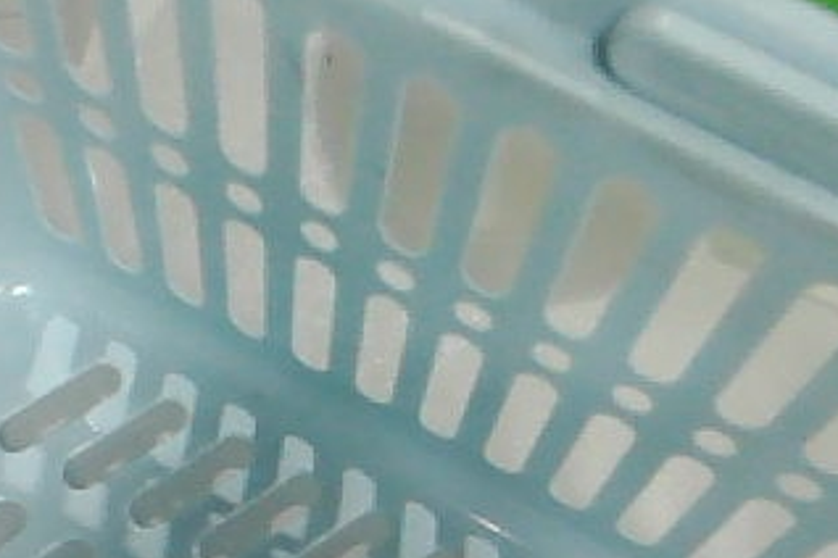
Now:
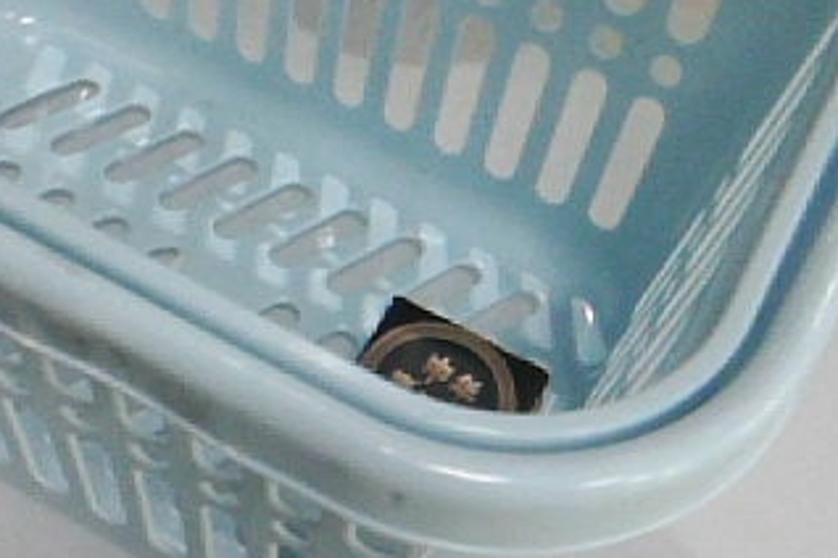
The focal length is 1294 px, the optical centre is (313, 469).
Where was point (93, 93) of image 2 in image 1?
[114, 386]
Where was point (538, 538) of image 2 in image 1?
out of view
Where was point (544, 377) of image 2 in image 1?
out of view
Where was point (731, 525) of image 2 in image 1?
out of view
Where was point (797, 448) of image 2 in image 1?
out of view
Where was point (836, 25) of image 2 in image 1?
out of view
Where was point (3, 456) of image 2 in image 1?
out of view
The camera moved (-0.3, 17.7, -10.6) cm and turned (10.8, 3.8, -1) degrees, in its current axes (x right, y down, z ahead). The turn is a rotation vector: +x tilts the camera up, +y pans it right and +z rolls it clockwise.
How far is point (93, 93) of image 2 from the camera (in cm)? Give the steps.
Same point in image 1: (114, 386)
Lens distortion: small
Without the rotation = (114, 386) rotated by (-10.8, -3.8, 1) degrees = (23, 627)
Disparity in y = 627 - 93 = 534 px
Pixels from centre = 627 - 469 = 158 px
Depth = (focal length × move down - pixels from centre × move ahead) / disparity = (1294 × 17.7 - 158 × (-10.6)) / 534 = (22903.8 - (-1674.8)) / 534 = 24578.6 / 534 = 46.0 cm
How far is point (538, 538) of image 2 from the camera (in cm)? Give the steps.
Same point in image 1: out of view, so can't triangulate
Estimated depth ≈ 20.5 cm
